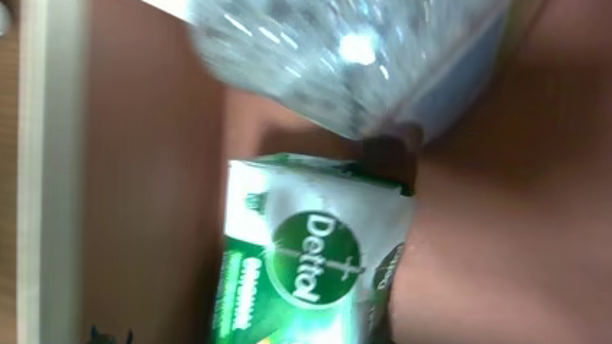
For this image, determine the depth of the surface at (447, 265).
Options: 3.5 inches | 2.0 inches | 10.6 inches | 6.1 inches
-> 6.1 inches
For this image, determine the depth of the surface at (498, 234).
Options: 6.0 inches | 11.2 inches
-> 6.0 inches
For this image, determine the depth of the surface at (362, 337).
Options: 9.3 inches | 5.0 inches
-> 5.0 inches
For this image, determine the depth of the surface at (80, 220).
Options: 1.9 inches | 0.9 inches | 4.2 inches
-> 4.2 inches
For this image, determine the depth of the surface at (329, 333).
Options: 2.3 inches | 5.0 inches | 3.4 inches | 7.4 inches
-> 5.0 inches
